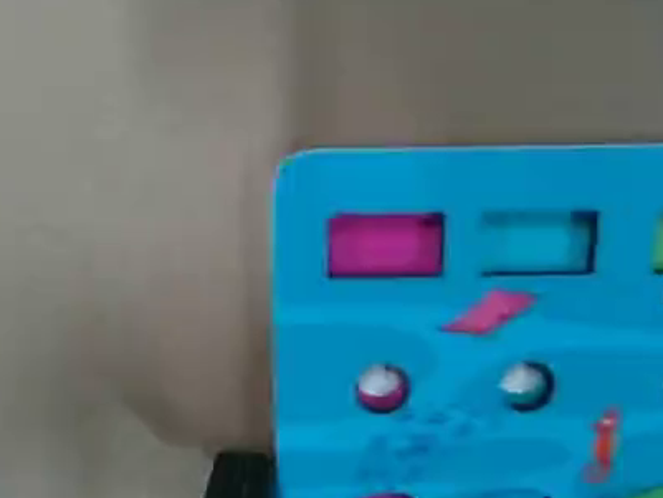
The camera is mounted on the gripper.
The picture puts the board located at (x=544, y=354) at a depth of 0.141 m.
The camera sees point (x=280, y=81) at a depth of 0.136 m.
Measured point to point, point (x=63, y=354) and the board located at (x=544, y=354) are 0.108 m apart.
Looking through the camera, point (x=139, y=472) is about 0.149 m away.
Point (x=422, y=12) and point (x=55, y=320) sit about 0.104 m from each other.
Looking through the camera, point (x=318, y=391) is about 0.138 m away.
